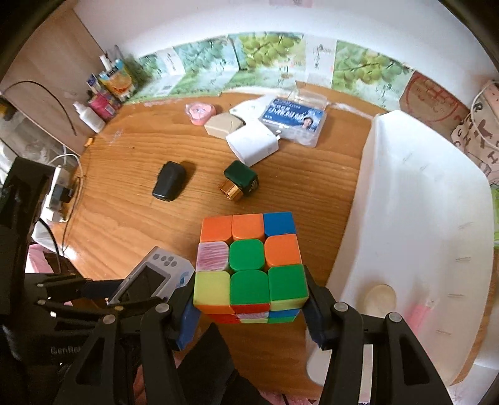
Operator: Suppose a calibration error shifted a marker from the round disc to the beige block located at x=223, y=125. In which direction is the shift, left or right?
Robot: Left.
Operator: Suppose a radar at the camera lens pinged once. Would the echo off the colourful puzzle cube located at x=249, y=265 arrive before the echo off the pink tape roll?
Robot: Yes.
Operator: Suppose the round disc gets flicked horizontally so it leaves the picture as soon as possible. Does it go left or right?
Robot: Right.
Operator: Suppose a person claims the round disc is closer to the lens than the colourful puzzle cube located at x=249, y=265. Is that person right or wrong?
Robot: Wrong.
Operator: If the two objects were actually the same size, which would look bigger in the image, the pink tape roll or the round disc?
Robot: The round disc.
